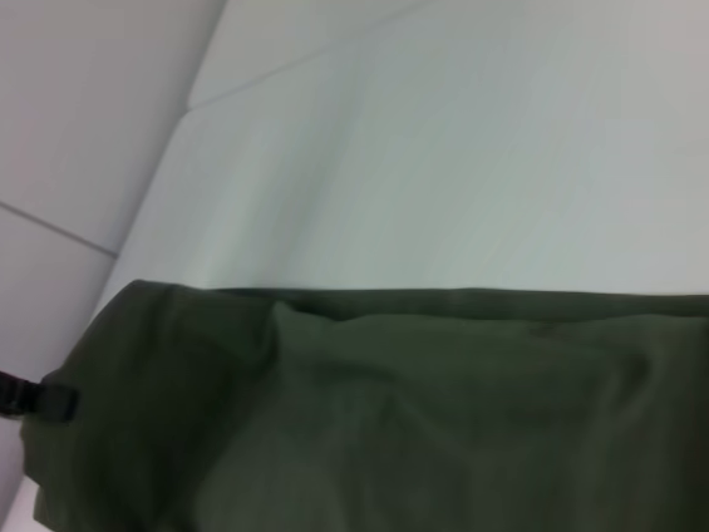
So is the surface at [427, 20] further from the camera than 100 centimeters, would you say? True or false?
false
